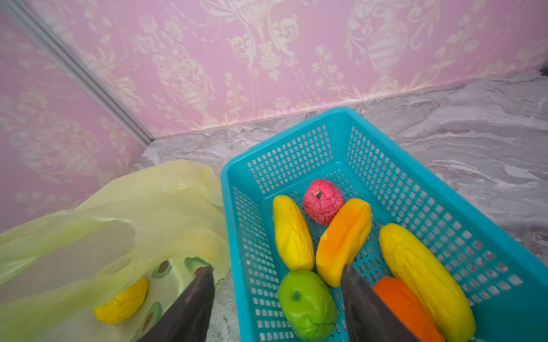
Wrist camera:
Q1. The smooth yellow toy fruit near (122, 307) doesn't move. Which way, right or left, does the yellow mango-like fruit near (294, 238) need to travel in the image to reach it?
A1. left

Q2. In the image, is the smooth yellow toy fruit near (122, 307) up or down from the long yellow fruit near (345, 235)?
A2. down

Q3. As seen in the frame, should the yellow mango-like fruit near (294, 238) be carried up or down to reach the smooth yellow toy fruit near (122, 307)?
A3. down

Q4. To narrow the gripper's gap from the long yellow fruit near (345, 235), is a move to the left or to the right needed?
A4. right

